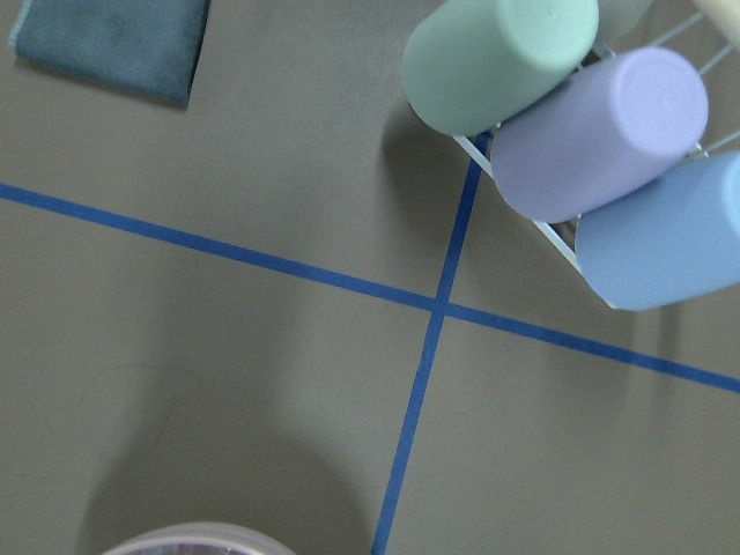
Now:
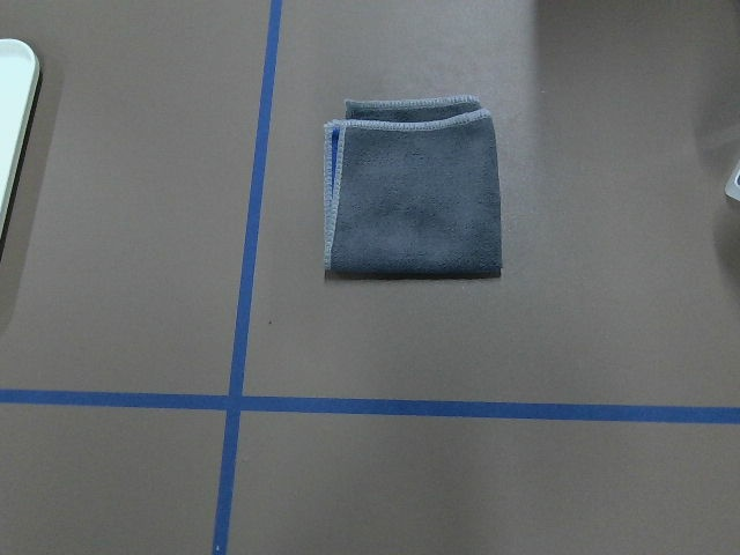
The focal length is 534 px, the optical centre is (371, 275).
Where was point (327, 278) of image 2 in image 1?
[17, 64]
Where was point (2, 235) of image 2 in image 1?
out of view
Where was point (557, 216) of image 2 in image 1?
[255, 67]
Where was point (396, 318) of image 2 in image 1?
[74, 121]
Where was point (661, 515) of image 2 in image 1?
[253, 339]
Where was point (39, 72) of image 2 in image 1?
out of view
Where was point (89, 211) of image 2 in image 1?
out of view
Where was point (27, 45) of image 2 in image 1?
out of view
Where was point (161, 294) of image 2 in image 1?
out of view
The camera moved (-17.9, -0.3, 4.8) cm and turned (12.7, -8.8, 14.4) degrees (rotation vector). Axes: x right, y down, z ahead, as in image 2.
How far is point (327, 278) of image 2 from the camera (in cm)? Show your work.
In image 1: (17, 64)
Lens distortion: small
With the camera's turn undone = (17, 64) rotated by (-12.7, 8.8, -14.4) degrees = (114, 274)
Shift in x = 114 − 327 = -213 px
Pixels from centre = 114 − 371 = -257 px
Depth = (focal length × move right − pixels from centre × move ahead) / shift = (534 × (-17.9) − (-257) × 4.8) / (-213) = (-9558.6 − (-1233.6)) / (-213) = -8325 / (-213) = 39.1 cm
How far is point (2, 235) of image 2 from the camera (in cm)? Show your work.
In image 1: out of view, so can't triangulate
Depth by eye ≈ 43.1 cm
